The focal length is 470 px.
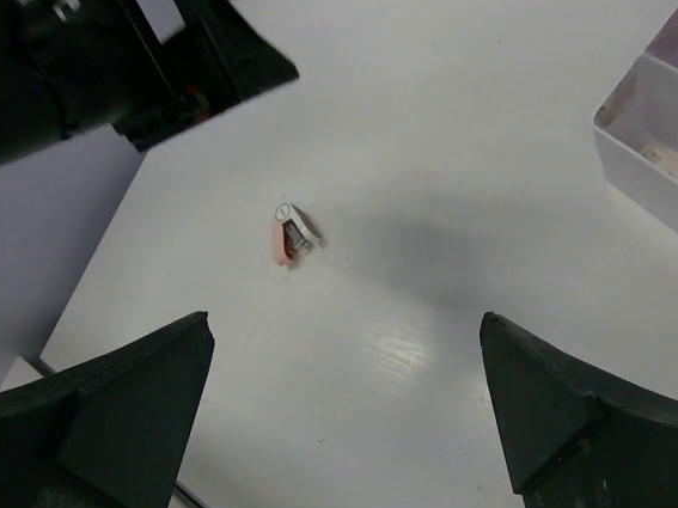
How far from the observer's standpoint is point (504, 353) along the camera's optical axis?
4.80 inches

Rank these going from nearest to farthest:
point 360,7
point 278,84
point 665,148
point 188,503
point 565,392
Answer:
point 565,392 < point 278,84 < point 665,148 < point 188,503 < point 360,7

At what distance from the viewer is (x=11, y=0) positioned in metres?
0.202

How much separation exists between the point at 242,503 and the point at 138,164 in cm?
63.1

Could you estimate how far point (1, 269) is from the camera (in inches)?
28.76

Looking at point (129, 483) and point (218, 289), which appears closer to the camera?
point (129, 483)

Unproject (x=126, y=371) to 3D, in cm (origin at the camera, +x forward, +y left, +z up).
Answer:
(9.8, 4.4, -2.4)

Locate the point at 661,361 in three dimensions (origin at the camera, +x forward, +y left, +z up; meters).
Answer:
(0.298, -0.216, -0.072)

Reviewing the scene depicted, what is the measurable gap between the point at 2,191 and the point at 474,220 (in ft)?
2.263

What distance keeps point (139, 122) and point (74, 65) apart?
0.056 meters

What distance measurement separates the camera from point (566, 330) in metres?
0.340

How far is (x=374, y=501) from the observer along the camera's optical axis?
370 millimetres

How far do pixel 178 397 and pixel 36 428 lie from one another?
0.054 meters

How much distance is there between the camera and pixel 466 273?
15.88 inches

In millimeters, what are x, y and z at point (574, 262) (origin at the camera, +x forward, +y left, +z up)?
(355, -184, -6)

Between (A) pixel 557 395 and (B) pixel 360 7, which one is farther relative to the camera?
(B) pixel 360 7

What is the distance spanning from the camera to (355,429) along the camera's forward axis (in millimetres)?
404

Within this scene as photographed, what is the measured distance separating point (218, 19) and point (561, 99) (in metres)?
0.306

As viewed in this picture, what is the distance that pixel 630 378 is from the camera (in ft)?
1.000

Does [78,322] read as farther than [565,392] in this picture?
Yes

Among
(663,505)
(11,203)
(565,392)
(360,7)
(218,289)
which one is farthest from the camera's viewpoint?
(11,203)

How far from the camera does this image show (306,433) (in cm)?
43.0

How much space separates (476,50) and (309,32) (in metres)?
0.288
